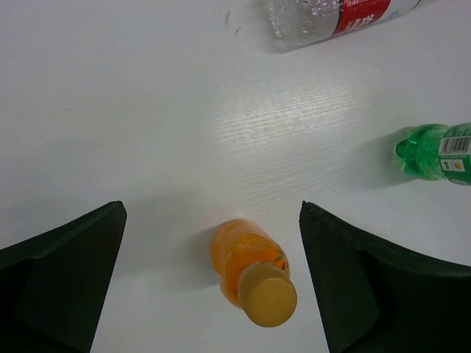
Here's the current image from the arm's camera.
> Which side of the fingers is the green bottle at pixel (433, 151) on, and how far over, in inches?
right 8.2 in
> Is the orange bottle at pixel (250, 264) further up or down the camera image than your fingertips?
down
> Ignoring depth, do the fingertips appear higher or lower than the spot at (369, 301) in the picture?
higher
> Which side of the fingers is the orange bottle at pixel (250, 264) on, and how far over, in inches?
right 1.1 in
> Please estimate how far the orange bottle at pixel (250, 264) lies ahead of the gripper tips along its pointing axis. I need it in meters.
0.016 m
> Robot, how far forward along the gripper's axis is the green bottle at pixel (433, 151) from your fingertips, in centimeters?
11.7 cm
